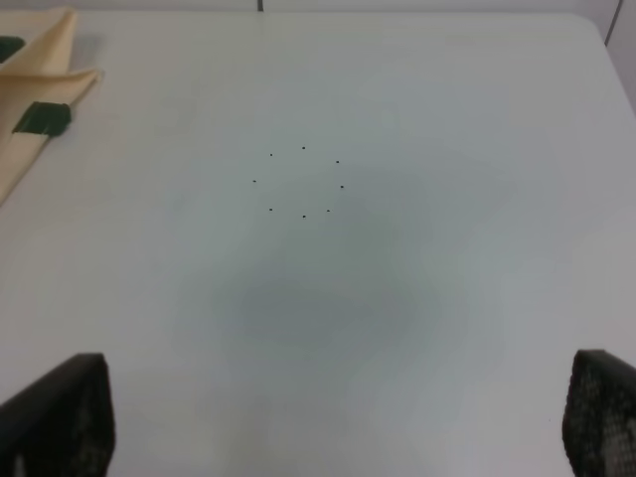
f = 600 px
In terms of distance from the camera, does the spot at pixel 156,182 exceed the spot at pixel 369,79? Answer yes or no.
no
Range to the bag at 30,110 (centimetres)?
~60.2 centimeters
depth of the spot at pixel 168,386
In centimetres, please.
~40.1 centimeters
